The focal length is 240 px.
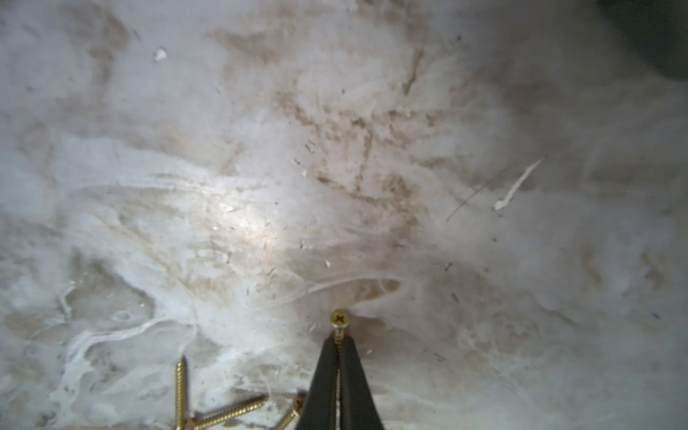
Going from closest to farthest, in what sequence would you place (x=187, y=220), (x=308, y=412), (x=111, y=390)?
(x=308, y=412)
(x=187, y=220)
(x=111, y=390)

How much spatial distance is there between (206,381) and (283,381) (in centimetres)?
3.4

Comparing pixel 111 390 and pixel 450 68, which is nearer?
pixel 450 68

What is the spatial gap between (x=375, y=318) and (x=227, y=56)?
0.307 ft

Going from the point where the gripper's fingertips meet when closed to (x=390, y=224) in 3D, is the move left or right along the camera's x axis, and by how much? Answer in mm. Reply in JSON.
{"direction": "right", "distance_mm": 18}

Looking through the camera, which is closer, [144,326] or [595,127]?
[595,127]

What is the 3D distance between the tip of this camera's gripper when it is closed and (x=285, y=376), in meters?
0.028

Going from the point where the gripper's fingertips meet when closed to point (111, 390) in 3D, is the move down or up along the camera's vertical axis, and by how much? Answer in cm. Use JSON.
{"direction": "down", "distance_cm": 2.5}

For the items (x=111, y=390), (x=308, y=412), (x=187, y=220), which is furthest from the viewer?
(x=111, y=390)

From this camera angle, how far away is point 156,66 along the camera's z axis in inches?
2.70

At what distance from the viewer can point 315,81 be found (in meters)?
0.068

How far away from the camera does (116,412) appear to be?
113mm

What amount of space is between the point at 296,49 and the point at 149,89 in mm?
45

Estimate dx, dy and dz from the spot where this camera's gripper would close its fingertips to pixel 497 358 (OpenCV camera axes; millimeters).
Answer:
(63, 4, 1)

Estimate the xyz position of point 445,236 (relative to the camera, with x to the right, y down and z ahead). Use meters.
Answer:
(0.035, 0.008, 0.081)

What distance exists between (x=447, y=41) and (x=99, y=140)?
107 mm

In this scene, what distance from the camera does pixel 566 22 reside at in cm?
6.1

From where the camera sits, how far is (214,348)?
9.9cm

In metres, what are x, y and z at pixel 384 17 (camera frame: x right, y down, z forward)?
(0.012, -0.048, 0.063)

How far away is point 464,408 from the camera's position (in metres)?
0.104

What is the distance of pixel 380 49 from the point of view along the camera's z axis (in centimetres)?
6.5

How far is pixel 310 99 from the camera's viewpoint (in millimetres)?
70

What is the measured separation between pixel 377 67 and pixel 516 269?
3.04 inches

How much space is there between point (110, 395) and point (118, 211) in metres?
0.088

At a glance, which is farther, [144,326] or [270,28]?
[144,326]

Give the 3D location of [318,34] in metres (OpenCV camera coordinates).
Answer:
(-0.006, -0.045, 0.065)

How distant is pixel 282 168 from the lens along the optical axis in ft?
0.250
